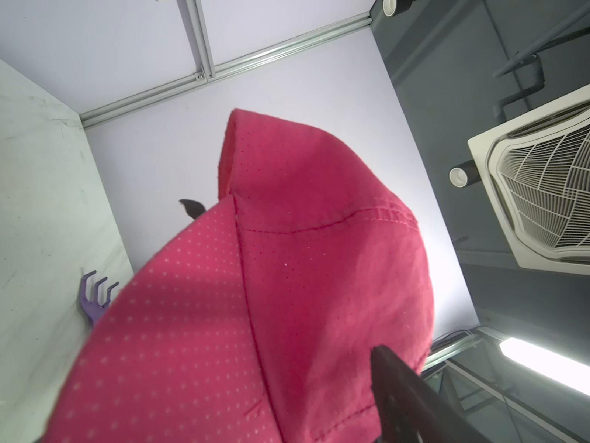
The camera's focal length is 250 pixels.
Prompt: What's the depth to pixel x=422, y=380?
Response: 8.2 cm

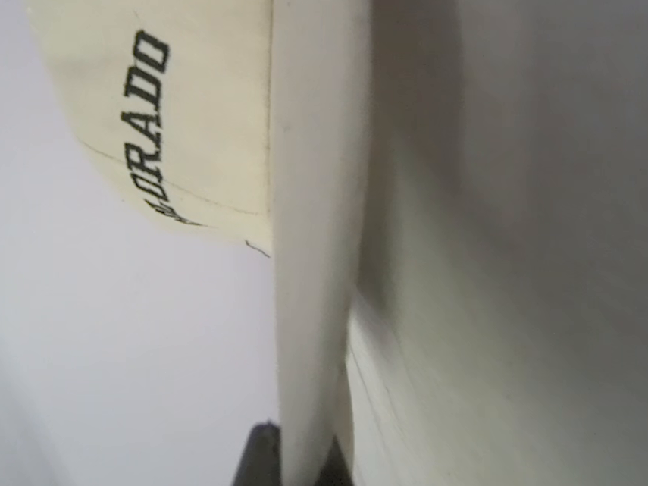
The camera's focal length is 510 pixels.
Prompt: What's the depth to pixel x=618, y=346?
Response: 8.6 cm

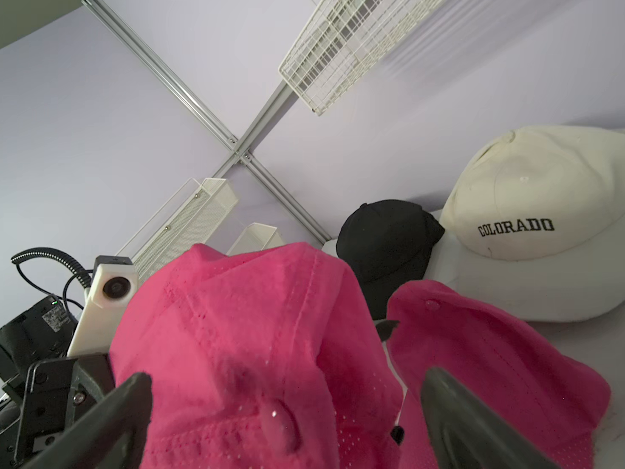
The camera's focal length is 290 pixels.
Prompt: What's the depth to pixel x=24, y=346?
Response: 25.2 cm

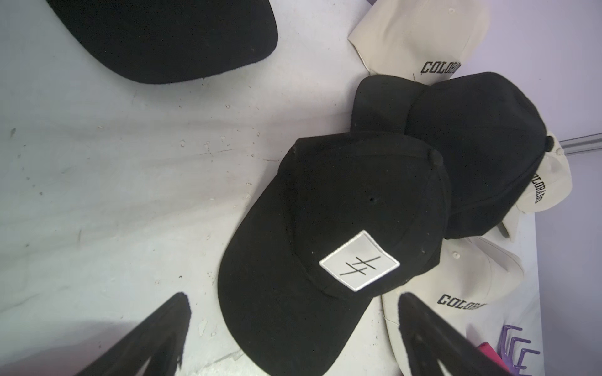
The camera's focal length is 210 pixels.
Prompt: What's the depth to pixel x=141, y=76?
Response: 16.1 cm

